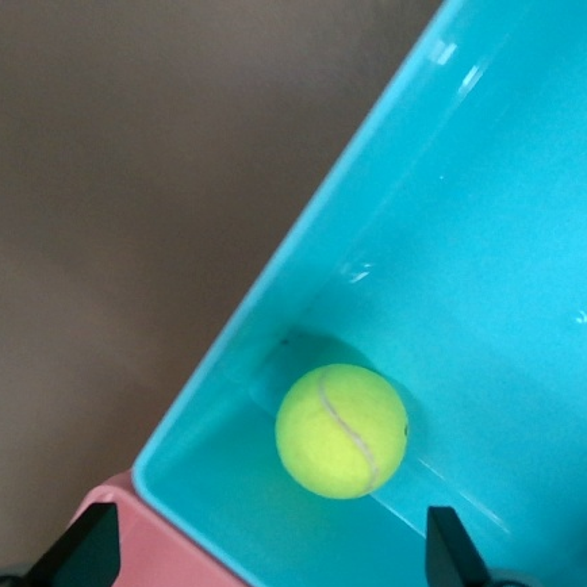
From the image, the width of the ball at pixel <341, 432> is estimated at 0.07 m.
